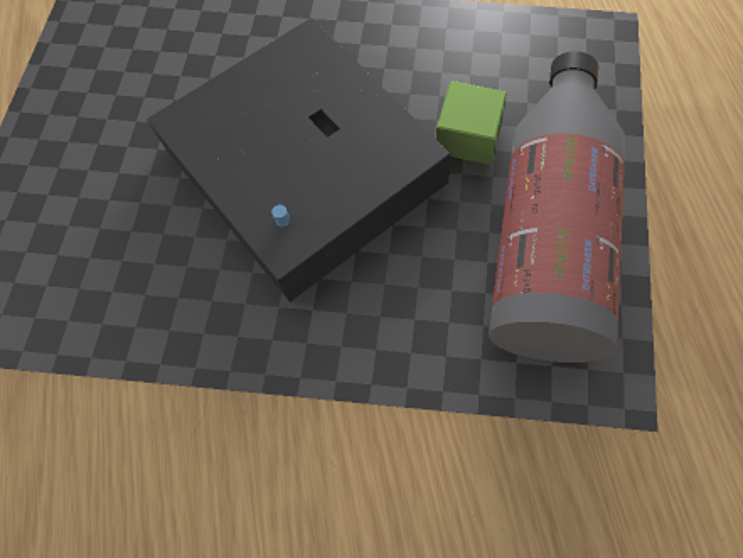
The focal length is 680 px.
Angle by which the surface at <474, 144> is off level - 89 deg
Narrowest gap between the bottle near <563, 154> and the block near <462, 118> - 10 millimeters
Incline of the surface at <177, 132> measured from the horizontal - 0 deg
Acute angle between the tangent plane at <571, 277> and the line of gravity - 85 deg
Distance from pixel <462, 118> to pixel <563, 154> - 79 millimeters
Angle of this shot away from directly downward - 22 deg
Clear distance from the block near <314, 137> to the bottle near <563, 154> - 36 millimeters
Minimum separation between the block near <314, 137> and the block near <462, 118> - 8 millimeters
